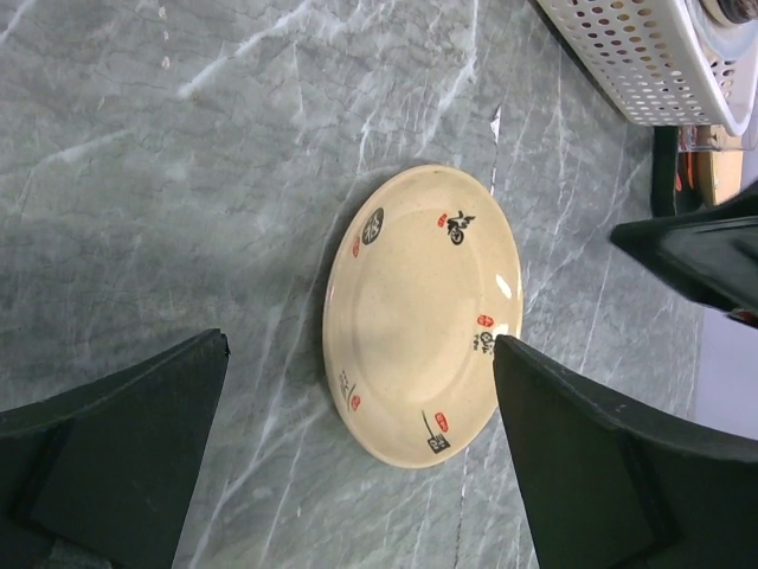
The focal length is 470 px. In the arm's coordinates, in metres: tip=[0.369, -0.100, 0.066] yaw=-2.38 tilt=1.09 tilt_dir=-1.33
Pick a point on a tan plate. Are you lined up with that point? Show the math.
Tan plate: pixel (424, 289)
Where the gripper would land if lowered straight down: (270, 329)
Gap right in the picture ≈ 0.090 m
Gap up in the picture ≈ 0.016 m
Picture right, in the arm's axes = (cos(yaw), sin(yaw)) = (cos(-2.38), sin(-2.38)) = (-0.724, -0.690)
Picture up, in the arm's axes = (-sin(yaw), cos(yaw)) = (0.690, -0.724)
Move = gap right * picture right + gap up * picture up = 0.090 * (-0.724, -0.690) + 0.016 * (0.690, -0.724) = (-0.054, -0.074) m
Target = tip + move = (0.369, -0.100) + (-0.054, -0.074) = (0.315, -0.174) m
Distance to move = sqrt((-0.054)^2 + (-0.074)^2) = 0.092 m
Lined up (within 0.02 m)? 0.092 >= 0.02, so no
